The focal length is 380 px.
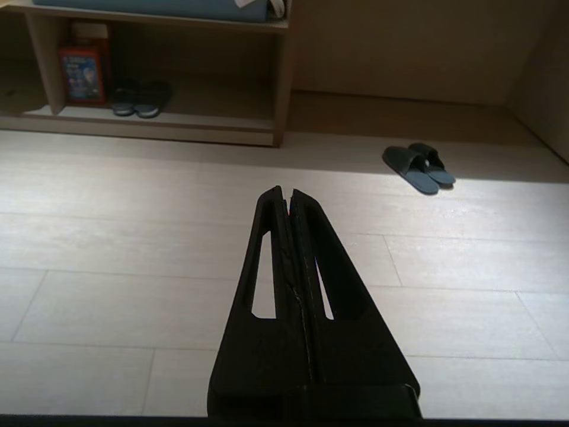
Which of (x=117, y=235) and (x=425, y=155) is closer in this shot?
(x=117, y=235)

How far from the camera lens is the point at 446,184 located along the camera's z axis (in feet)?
4.586

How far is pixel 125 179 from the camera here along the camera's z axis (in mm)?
1205

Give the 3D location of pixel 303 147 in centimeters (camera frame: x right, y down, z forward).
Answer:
(6.9, -25.5, 149.0)

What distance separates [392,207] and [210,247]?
61.4 cm

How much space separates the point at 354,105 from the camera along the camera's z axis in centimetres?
183.2

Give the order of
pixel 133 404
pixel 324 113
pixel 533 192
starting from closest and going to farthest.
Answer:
pixel 133 404 → pixel 533 192 → pixel 324 113

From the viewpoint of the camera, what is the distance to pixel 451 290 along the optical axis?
1.036 metres

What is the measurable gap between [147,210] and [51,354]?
0.478 m

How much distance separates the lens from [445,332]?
0.933 m

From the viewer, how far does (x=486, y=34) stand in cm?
177.3

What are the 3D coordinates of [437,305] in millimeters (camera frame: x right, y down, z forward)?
(383, 231, 993)

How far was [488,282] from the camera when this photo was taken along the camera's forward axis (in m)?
1.077

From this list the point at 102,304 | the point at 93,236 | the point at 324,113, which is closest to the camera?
the point at 102,304

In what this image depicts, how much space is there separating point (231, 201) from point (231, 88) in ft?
2.191

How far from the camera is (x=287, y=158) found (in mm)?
1418

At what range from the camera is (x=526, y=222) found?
131.0 centimetres

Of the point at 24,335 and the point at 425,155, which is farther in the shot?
the point at 425,155

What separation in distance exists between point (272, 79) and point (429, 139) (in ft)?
2.319

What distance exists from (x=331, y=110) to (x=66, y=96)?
1.092 meters

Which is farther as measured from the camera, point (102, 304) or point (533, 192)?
point (533, 192)

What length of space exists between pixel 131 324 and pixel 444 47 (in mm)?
1755

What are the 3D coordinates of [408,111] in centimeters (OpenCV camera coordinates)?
(57.5, -47.7, 183.7)
